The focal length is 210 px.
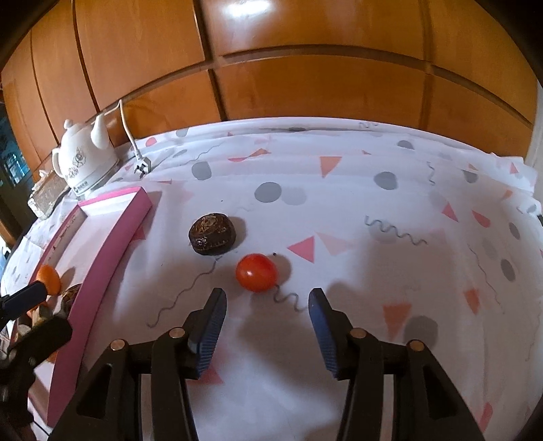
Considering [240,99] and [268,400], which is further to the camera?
[240,99]

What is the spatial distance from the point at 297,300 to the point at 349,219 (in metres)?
0.096

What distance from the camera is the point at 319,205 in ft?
0.678

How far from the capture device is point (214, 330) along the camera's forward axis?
0.302 ft

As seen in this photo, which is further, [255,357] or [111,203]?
[111,203]

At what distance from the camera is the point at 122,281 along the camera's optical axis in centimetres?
16.5

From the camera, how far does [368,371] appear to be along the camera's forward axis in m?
0.053

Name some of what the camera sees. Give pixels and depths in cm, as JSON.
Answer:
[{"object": "small red tomato", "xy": [256, 273], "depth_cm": 14.4}, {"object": "dark brown round fruit", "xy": [212, 233], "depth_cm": 17.3}]

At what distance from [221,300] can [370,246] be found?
5.17 inches

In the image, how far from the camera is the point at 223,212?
0.219 meters

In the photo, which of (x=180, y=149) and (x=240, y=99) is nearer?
(x=240, y=99)

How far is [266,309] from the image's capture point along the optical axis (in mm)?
143

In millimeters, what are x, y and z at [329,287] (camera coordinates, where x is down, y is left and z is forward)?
(38, -47, 149)

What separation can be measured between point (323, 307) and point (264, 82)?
0.363 meters

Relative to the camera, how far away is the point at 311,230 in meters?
0.187

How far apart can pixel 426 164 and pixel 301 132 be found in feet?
0.657

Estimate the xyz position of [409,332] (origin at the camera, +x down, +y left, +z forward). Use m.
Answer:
(0.068, -0.101, 0.111)

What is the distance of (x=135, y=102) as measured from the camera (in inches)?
13.37
